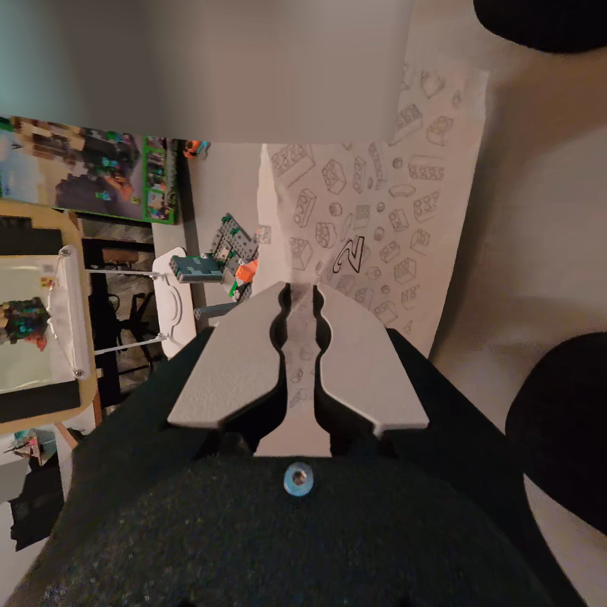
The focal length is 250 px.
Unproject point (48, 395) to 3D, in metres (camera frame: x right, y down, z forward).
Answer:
(-0.396, 0.144, 0.395)

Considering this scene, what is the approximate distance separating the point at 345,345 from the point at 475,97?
0.22 metres

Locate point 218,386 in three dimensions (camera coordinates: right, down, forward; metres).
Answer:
(-0.024, 0.023, 0.072)

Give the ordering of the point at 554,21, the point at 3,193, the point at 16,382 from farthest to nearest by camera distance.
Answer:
the point at 16,382 > the point at 3,193 > the point at 554,21

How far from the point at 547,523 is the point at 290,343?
0.780ft

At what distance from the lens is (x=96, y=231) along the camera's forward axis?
324.3cm

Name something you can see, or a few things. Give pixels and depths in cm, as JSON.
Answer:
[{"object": "white paper bag", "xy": [377, 213], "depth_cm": 18.3}, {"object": "white stand", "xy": [170, 295], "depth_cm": 53.9}]

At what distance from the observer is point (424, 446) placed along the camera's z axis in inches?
2.31

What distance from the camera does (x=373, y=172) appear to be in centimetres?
17.2

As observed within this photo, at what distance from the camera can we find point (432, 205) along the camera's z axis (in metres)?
0.19

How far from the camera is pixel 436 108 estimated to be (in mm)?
183

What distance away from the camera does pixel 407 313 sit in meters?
0.20

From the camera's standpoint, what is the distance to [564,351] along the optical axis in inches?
6.67

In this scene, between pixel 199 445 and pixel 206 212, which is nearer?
pixel 199 445

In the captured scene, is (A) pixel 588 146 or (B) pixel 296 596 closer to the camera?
(B) pixel 296 596

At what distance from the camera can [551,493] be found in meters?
0.17

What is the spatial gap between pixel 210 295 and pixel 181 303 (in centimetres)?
10.6

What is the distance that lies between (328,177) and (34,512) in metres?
2.83
